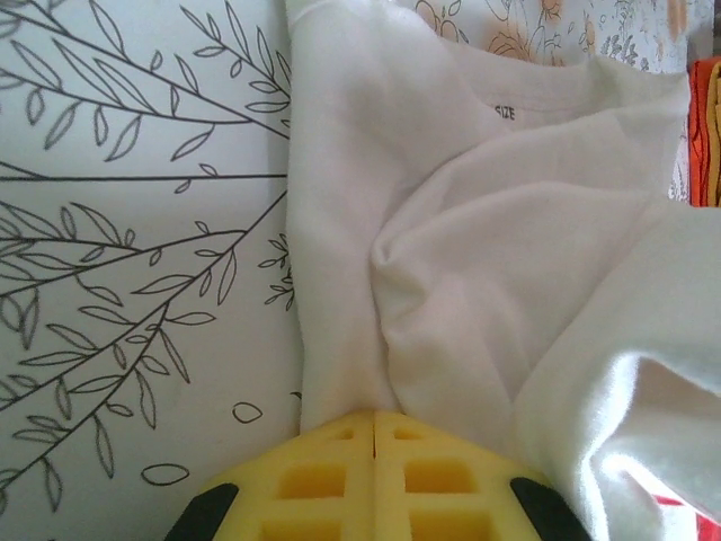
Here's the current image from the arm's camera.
Q1. From where this photo was taken, how far away is the surface at [463, 228] (meters)? Return JSON.
A1. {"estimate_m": 0.105}

Q2. Estimate, in the real 3D scene, the distance from the surface at [389, 238] to the surface at [514, 298]. Measure in meters. Return JSON.
A2. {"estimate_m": 0.043}

Q3. Give me the depth of the surface at [453, 24]. Measure in meters. Return JSON.
A3. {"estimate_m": 0.119}

Q4. how far the surface at [534, 299] from the surface at [322, 216]
Measure in meters. Return JSON.
A4. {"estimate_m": 0.068}

Q5. does the surface at [534, 299] sit further than 0.2 m away from the lens
Return JSON.
A5. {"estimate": false}

Q6. Going by depth from the camera, is the surface at [322, 216] the nearer one relative to the surface at [514, 298]? Return JSON.
A6. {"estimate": true}

Q7. what is distance of the surface at [533, 205] to the camera
Measure in meters. Return JSON.
A7. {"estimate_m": 0.120}

Q8. what's the real distance the surface at [533, 205] to the surface at [463, 228]
Measure in meters. Return JSON.
A8. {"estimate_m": 0.028}

